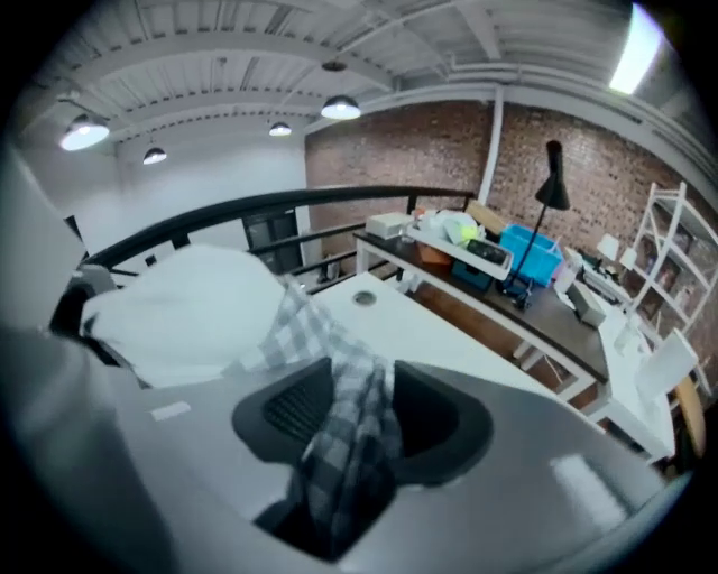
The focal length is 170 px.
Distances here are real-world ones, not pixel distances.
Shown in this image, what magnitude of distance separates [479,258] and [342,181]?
455.3cm

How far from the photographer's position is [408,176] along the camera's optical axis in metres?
2.707

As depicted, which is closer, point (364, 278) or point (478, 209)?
point (364, 278)

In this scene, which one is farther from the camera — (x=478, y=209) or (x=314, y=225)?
(x=314, y=225)

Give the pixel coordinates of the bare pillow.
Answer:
(186,309)

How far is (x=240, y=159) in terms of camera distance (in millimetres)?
3711

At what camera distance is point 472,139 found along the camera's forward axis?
169.0 cm

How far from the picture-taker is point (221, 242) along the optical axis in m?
4.531

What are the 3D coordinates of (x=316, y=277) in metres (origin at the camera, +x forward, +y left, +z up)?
(6.271, 1.709, 0.110)

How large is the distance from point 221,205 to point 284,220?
6.256m

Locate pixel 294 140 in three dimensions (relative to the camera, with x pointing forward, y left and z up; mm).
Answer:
(4442, 2244, 4650)

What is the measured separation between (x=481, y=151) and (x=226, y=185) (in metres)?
6.174

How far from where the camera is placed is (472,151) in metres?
1.776

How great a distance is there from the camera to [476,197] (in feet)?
6.647

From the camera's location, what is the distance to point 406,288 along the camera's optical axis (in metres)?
1.664

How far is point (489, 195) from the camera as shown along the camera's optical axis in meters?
1.865

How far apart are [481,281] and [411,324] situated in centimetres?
32.0

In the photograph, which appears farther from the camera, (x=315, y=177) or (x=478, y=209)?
(x=315, y=177)
